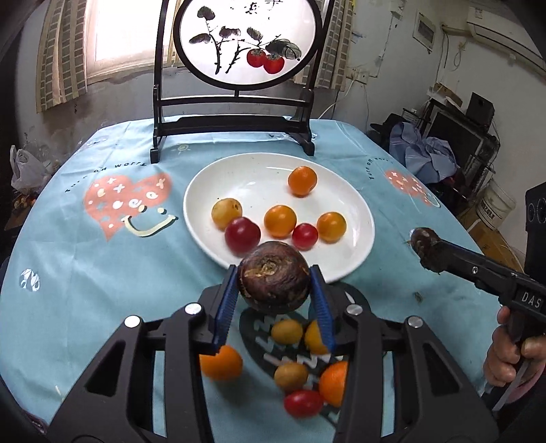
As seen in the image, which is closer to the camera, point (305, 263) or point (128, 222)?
point (305, 263)

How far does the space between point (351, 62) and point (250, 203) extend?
1.19 metres

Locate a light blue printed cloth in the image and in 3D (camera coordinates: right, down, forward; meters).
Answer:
[102, 259], at (-0.202, 0.051, 0.184)

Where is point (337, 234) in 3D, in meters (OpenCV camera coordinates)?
(0.080, 0.023, 0.253)

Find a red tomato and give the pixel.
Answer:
[303, 404]

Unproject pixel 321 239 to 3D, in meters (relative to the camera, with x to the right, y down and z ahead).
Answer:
(0.063, 0.030, 0.267)

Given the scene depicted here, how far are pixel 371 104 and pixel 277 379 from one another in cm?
149.0

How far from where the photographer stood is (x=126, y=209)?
0.24 meters

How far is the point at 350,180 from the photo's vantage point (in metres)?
0.40

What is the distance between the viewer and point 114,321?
0.14 metres

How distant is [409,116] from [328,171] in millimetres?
1330

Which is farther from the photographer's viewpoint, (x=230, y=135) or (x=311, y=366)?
(x=230, y=135)

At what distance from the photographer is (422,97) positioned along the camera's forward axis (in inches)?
44.13

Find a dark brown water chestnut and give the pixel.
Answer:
[274, 277]

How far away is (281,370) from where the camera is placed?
0.455 feet

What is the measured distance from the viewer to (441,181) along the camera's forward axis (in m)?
0.78

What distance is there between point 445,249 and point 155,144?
46.4 centimetres

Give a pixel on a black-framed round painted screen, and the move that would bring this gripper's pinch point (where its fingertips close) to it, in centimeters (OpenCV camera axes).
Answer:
[246, 44], offset (-5.4, -38.3, 18.7)

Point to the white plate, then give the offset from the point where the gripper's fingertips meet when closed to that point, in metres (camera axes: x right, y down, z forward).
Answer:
[253,181], offset (-0.033, -0.092, 0.210)

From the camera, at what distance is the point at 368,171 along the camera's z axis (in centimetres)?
43.9

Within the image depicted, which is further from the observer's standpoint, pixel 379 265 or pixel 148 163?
pixel 148 163

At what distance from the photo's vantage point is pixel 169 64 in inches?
27.18
